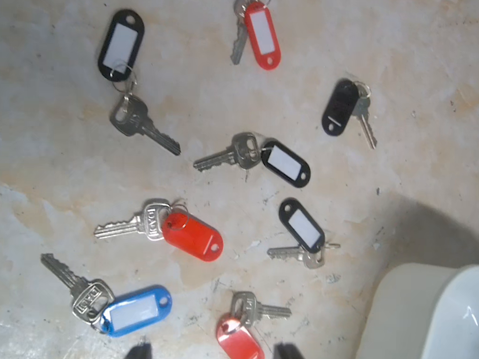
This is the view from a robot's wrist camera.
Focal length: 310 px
**Looking at a transparency of this image from its reverse side, is the blue tag located at (141, 308) to the right or left?**
right

**From the camera's view, to catch the small silver metal key located at (135, 122) before it topples sideways into the black-tagged key located at (296, 217), put the support on its left or right side?**
right

**Which side of the black-tagged key located at (296, 217) needs a block so the small silver metal key located at (135, 122) can't slide sideways into it, left or right, from the camera's view?**
left

**If the photo is trimmed a little at a time from the top, which of the small silver metal key located at (135, 122) or the blue tag located at (141, 308) gets cut off first?**
the small silver metal key

